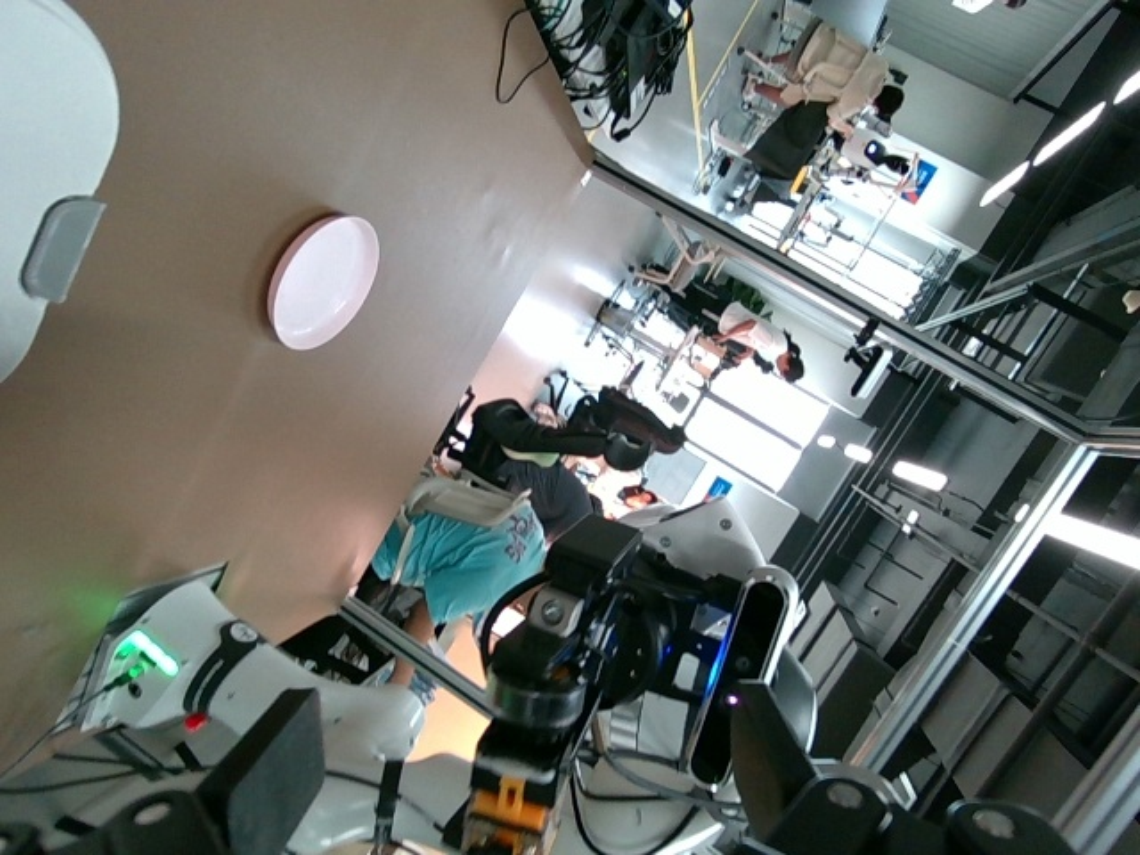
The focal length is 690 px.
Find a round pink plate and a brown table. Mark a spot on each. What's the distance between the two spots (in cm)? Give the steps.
Round pink plate: at (323, 284), depth ≈ 87.9 cm
Brown table: at (216, 268), depth ≈ 71.8 cm
Gap across the image ≈ 5.7 cm
Depth gap = 87.9 - 71.8 = 16.1 cm
Distance = √(gap across the image² + depth gap²) = √(5.7² + 16.1²) = 17.1 cm
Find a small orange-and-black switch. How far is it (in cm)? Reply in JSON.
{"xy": [503, 795], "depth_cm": 32.1}
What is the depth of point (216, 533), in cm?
99.6
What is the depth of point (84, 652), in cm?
87.2
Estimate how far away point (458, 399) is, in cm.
162.6
